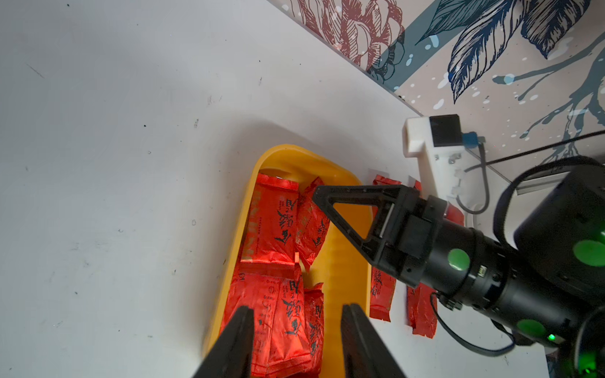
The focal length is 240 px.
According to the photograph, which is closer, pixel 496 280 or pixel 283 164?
pixel 496 280

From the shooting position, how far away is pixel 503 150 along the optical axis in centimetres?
69.6

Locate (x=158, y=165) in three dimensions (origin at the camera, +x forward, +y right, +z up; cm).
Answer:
(25.8, -15.4, 2.4)

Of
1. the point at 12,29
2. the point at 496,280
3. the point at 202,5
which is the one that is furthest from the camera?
the point at 202,5

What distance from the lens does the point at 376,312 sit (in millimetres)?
358

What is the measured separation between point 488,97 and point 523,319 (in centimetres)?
54.1

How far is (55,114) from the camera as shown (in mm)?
222

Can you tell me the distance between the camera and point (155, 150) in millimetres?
260

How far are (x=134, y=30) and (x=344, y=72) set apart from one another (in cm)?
33.0

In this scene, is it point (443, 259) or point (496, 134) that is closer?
point (443, 259)

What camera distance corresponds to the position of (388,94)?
511 millimetres

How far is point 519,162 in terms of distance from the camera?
727mm

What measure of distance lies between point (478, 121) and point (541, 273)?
22.71 inches

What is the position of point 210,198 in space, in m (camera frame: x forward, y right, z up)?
(0.278, -0.105, -0.010)

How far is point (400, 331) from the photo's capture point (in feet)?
1.249

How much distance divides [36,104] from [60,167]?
60 mm

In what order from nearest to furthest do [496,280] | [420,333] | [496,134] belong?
[496,280] < [420,333] < [496,134]

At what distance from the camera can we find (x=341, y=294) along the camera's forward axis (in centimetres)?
30.9

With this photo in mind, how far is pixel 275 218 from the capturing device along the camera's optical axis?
0.262 meters

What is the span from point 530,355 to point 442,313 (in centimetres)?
32.0

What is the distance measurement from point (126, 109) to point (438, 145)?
1.030ft

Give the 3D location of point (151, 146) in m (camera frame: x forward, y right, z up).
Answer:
(0.258, -0.162, 0.043)

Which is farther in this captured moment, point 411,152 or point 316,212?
point 316,212
